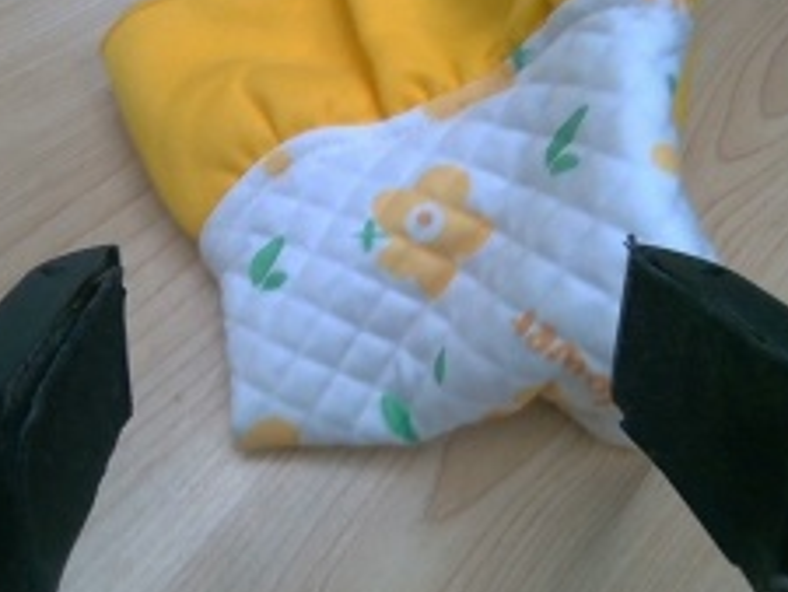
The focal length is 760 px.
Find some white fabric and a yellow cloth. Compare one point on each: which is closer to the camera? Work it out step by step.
White fabric: pixel (394, 345), depth: about 17.8 cm
Yellow cloth: pixel (306, 40), depth: about 21.7 cm
Compare the depths: 17.8 < 21.7
Closer to the camera: white fabric
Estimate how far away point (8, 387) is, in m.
0.070
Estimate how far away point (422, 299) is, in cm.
17.6
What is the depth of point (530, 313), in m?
0.158
